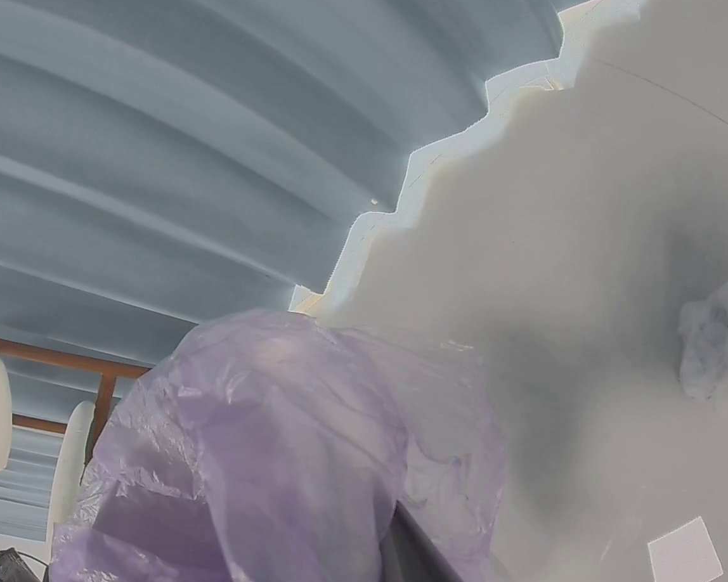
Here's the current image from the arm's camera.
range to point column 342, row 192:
610 millimeters
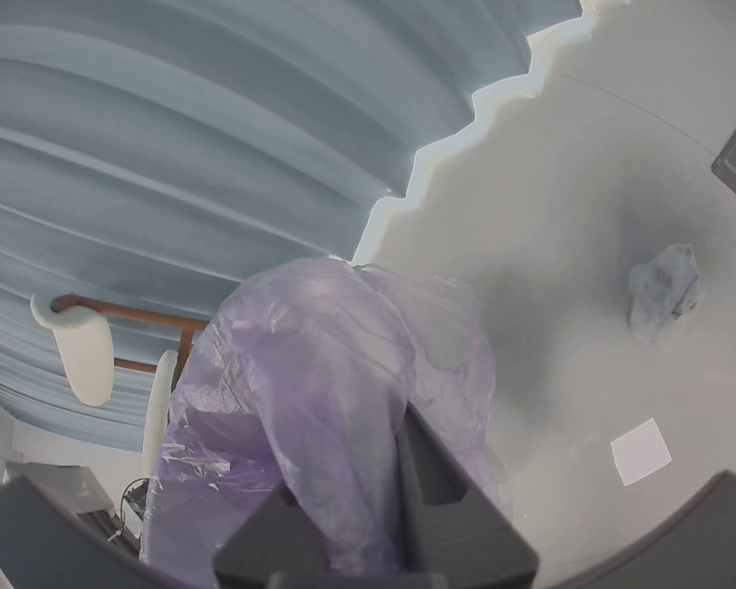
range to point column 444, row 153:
547 millimeters
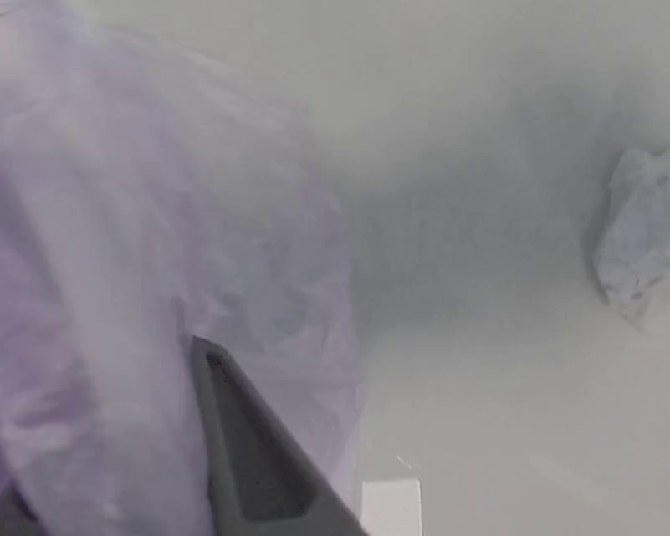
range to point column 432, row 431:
268 millimeters
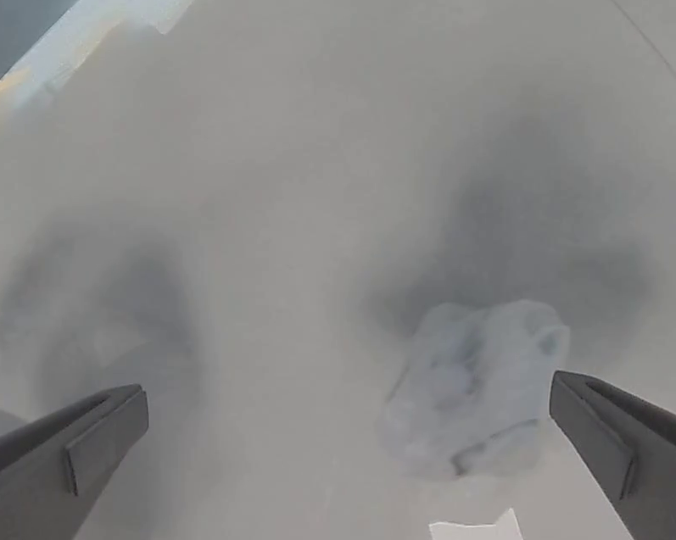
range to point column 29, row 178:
432 millimeters
